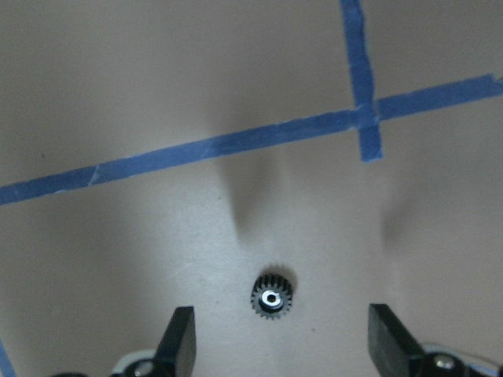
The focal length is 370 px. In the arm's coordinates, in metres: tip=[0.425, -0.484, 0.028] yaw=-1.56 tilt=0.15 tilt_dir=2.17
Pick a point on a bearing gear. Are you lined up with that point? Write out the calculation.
Bearing gear: at (272, 298)
Spot straight below the gripper: (283, 288)
Gap right in the image ~ -0.005 m
Gap up in the image ~ -0.007 m
Image right, in the arm's axes = (cos(yaw), sin(yaw)) = (cos(-1.56), sin(-1.56)) = (0.011, -1.000)
Image up, in the arm's axes = (-sin(yaw), cos(yaw)) = (1.000, 0.011)
Move = gap right * image right + gap up * image up = -0.005 * (0.011, -1.000) + (-0.007) * (1.000, 0.011) = (-0.007, 0.005) m
Goal = tip + move = (0.425, -0.484) + (-0.007, 0.005) = (0.418, -0.479) m
Distance to move = sqrt((-0.007)**2 + 0.005**2) = 0.009 m
Lined up (within 0.02 m)? 0.009 < 0.02, so yes
